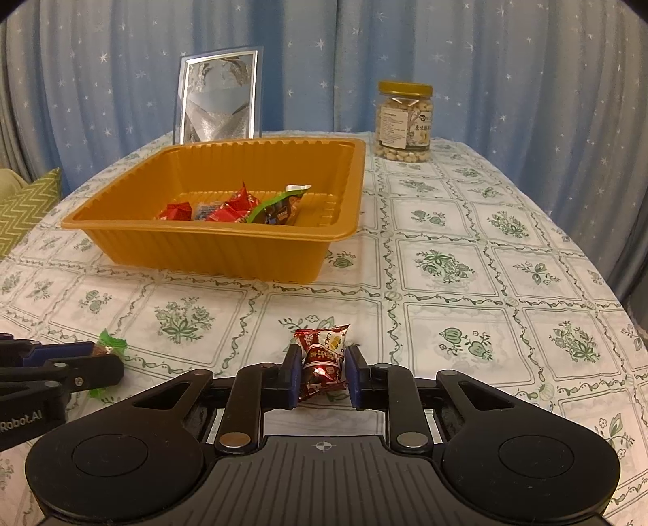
checking depth order, the red-wrapped snack near x=322, y=360 or point x=276, y=258 nearer the camera?

red-wrapped snack near x=322, y=360

What's the straight distance from the orange plastic tray near x=211, y=251 over to point x=474, y=170 in cm? Just the number.

44.4

Range to the orange plastic tray near x=211, y=251 in cm? Just the number.

20.9

Determine the distance from the red-wrapped snack near x=322, y=360 to point x=559, y=184. [cm] Just the number.

89.2

Who's closer to the camera, point x=113, y=297 or point x=474, y=170?

point x=113, y=297

depth from camera for point x=160, y=100
[cm] Just the number.

68.0

